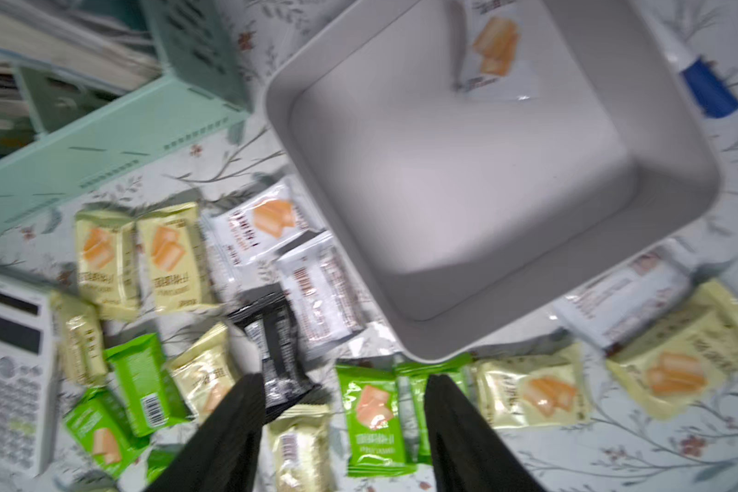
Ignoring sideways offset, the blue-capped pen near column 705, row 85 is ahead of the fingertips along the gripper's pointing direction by 136 mm.
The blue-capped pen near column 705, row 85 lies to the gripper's right.
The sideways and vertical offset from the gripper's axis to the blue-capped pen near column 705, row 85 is 212 mm right and 69 mm up.
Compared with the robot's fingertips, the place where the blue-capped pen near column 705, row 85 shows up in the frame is higher.
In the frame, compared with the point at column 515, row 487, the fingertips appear higher.
